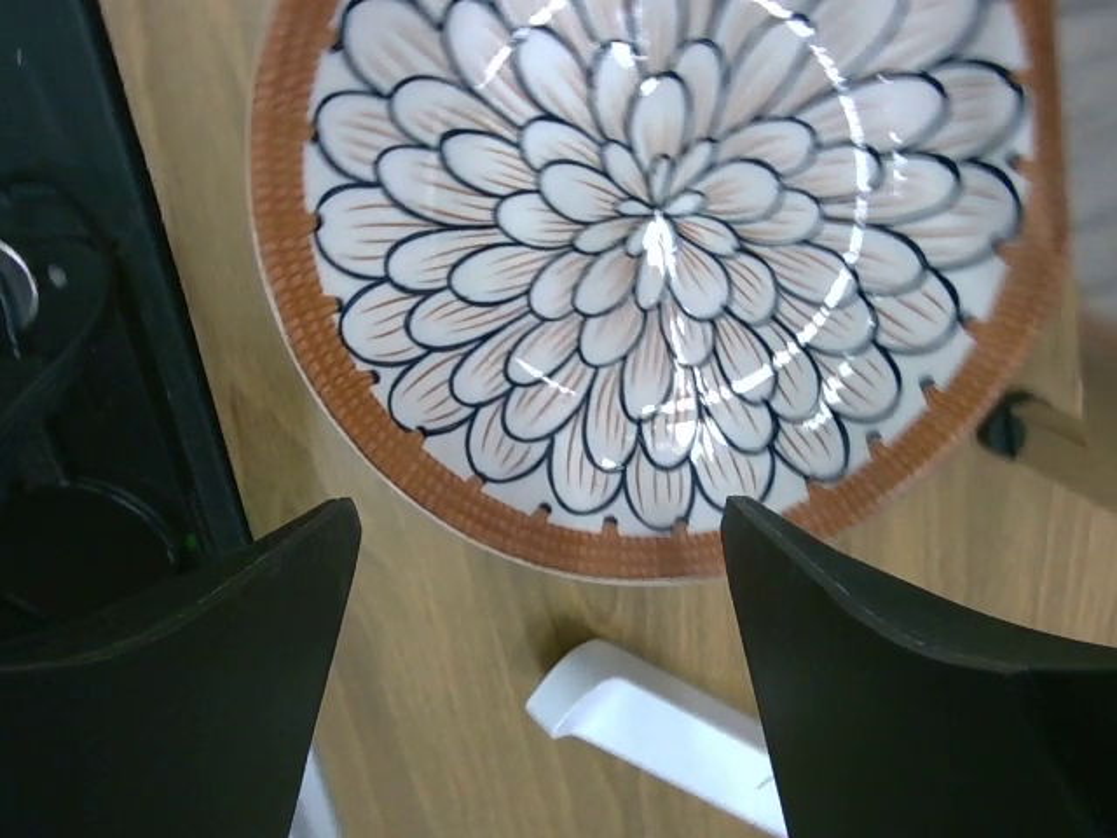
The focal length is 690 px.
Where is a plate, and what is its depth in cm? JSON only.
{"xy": [618, 266], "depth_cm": 19.8}
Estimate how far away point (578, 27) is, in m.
0.175
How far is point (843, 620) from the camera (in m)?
0.084
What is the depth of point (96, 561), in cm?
18.7
